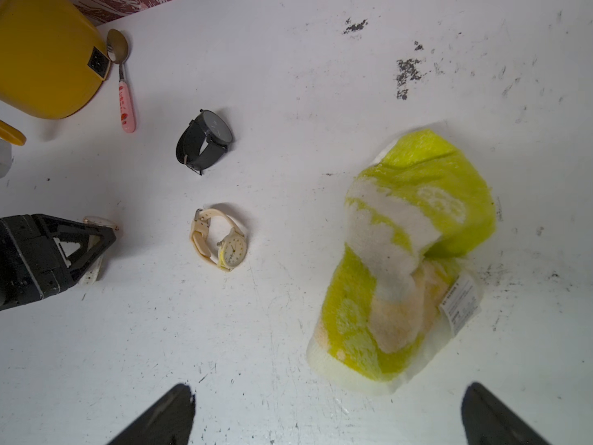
Operator: If you use the towel at column 421, row 210 as a reference, is the cream watch at column 233, row 246 on the left or the right in the photo?
[A] right
[B] left
Robot: B
Operator: Does 1.7 inches of forward motion undershoot the towel at column 421, row 210, in terms of where the gripper's fingertips end up?
[A] No
[B] Yes
Robot: B
Operator: If the fingertips moved straight toward the black watch at column 209, row 129 and could travel 8 inches, would they fall short of it?
[A] No
[B] Yes
Robot: B
Operator: With the camera as the reference point, is the towel at column 421, row 210 farther or closer than the cream watch at column 233, row 246?
[A] closer
[B] farther
Robot: A
Operator: To get to the towel at column 421, row 210, what vertical direction in the photo does the black watch at column 209, row 129 need to move in?
[A] down
[B] up
Robot: A
Operator: quick one: in the image, would the black watch at column 209, row 129 go down or up to get to the cream watch at column 233, row 246?
[A] up
[B] down
Robot: B
